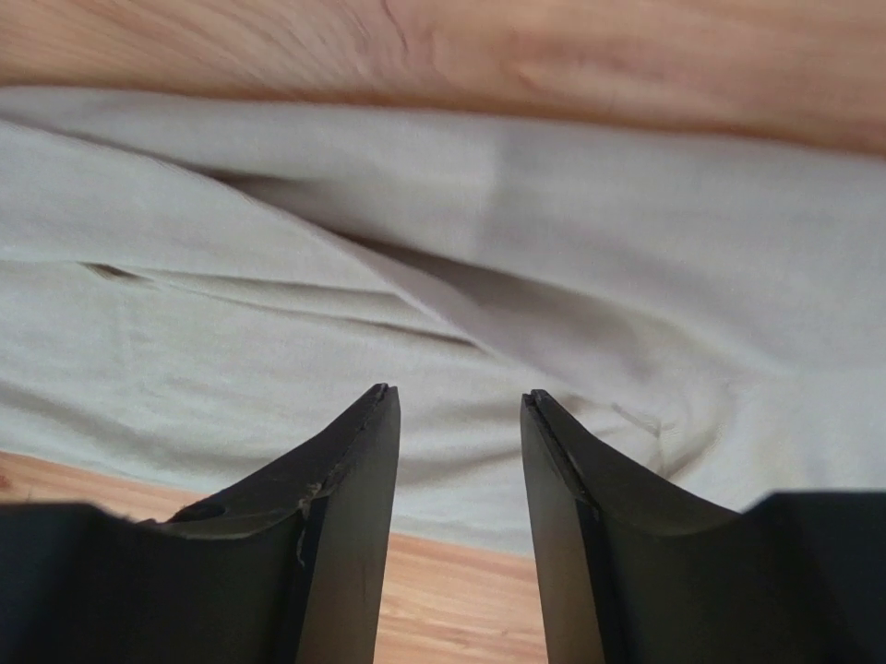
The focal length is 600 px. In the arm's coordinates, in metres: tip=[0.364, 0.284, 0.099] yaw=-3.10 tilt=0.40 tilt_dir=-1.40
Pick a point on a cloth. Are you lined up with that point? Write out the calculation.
Cloth: pixel (175, 264)
Where the gripper would land: (470, 274)
Error right in the image ≈ -0.114 m
Error up in the image ≈ 0.003 m
Image right, in the arm's axes = (cos(yaw), sin(yaw)) = (cos(-3.10), sin(-3.10)) = (-0.999, -0.042)
Image up, in the arm's axes = (-sin(yaw), cos(yaw)) = (0.042, -0.999)
Move = error right × image right + error up × image up = -0.114 × (-0.999, -0.042) + 0.003 × (0.042, -0.999) = (0.114, 0.002) m
New position = tip + move = (0.364, 0.284) + (0.114, 0.002) = (0.478, 0.286) m
Distance to move = √(0.114² + 0.002²) = 0.114 m
Lined up (within 0.02 m)? 0.114 ≥ 0.02, so no
